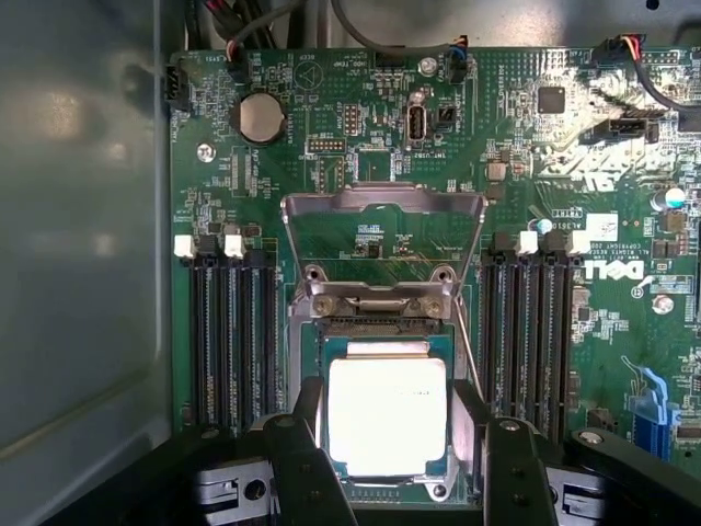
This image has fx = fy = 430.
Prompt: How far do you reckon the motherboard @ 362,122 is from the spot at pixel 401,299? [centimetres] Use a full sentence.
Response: The spot at pixel 401,299 lies at a distance from the motherboard @ 362,122 of about 7.6 centimetres.

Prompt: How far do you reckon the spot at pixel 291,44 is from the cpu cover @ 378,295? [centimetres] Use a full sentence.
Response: The cpu cover @ 378,295 lies at a distance from the spot at pixel 291,44 of about 12.1 centimetres.

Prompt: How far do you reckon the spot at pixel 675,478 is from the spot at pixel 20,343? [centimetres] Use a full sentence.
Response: The spot at pixel 20,343 lies at a distance from the spot at pixel 675,478 of about 15.1 centimetres.

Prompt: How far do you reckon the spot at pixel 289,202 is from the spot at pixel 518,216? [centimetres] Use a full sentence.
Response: The spot at pixel 518,216 lies at a distance from the spot at pixel 289,202 of about 10.4 centimetres.

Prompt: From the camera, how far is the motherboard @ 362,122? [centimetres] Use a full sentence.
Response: In this image, the depth of the motherboard @ 362,122 is roughly 18.1 centimetres.

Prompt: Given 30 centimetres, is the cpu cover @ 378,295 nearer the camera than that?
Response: yes

